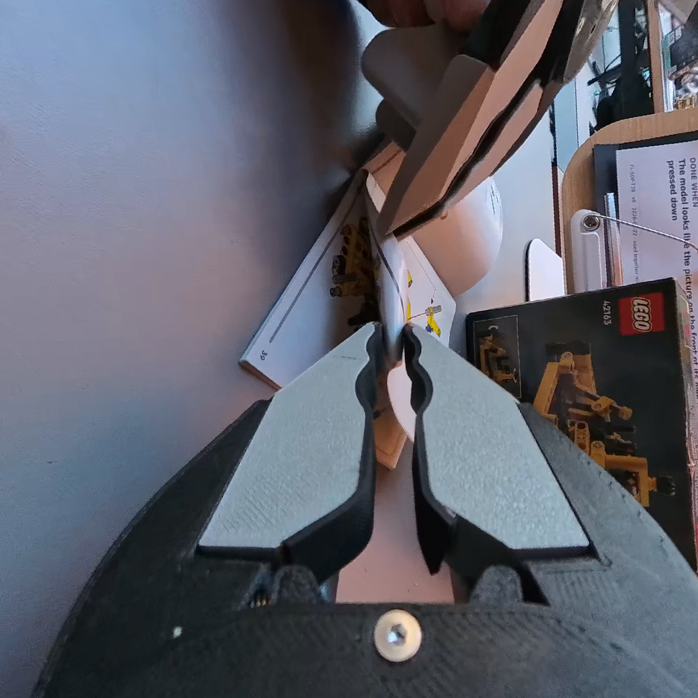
Operator: does the surface at (150, 294) exceed 3 inches in distance from the camera
(yes/no)
Robot: Yes
Operator: How far back from the lens is the surface at (473, 182)?
Robot: 6.7 inches
Operator: Compute the depth of the surface at (283, 400) in camera coordinates.
Robot: 3.9 inches
Operator: How far is the surface at (607, 385) away from the surface at (697, 379)?
Robot: 4.3 inches
Operator: What's the as-the-crow-flies distance from the surface at (150, 294) to the surface at (283, 400)?
Robot: 2.6 inches
Operator: the depth at the surface at (697, 379)?
Robot: 9.6 inches
